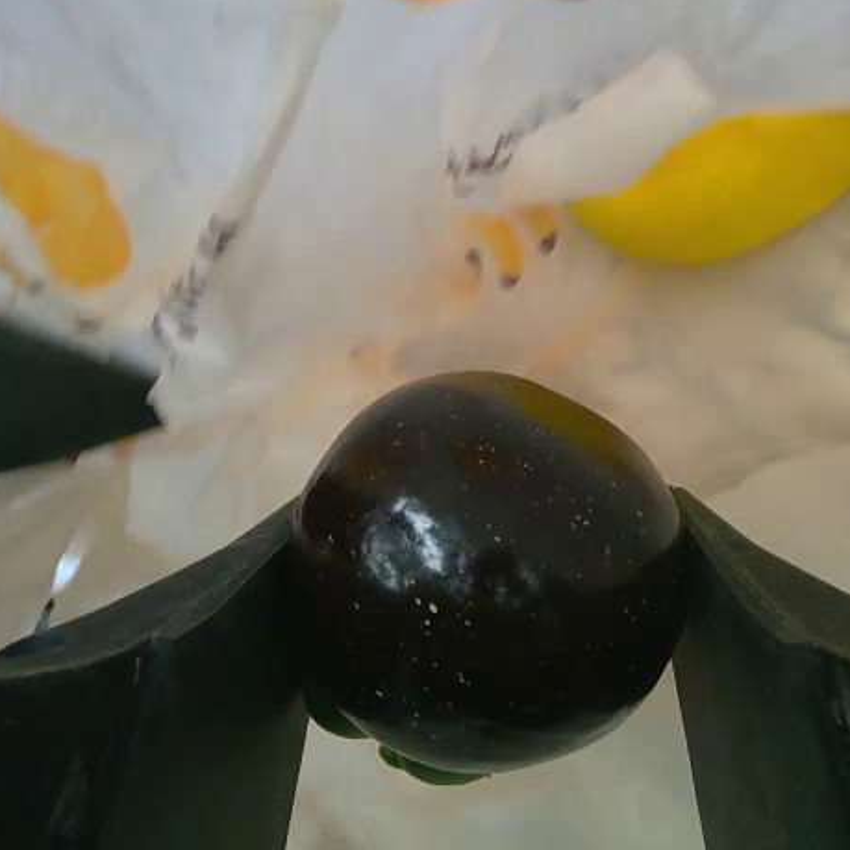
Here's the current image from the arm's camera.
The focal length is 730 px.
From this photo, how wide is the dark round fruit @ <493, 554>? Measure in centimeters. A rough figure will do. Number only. 6
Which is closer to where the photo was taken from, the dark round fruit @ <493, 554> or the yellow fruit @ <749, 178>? dark round fruit
